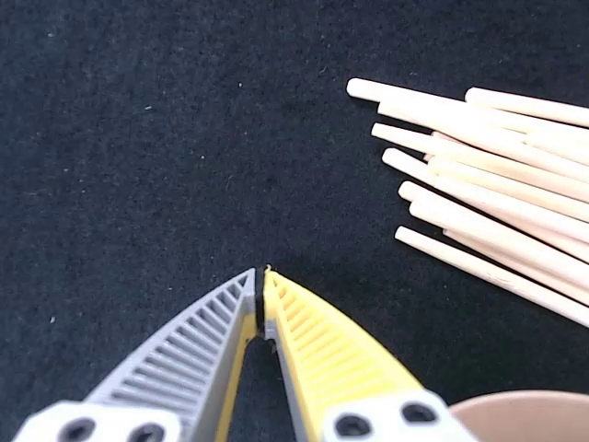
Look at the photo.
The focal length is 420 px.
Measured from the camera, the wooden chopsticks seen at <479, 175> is 130 mm away.
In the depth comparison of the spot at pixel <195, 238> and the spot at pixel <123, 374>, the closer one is the spot at pixel <123, 374>.
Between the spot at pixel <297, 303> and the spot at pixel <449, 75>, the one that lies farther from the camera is the spot at pixel <449, 75>.
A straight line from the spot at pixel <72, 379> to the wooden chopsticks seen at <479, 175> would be 139 mm long.
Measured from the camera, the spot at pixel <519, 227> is 130 mm away.
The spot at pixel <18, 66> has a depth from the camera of 137 mm.
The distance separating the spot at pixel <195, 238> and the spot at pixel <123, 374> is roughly 55 mm.
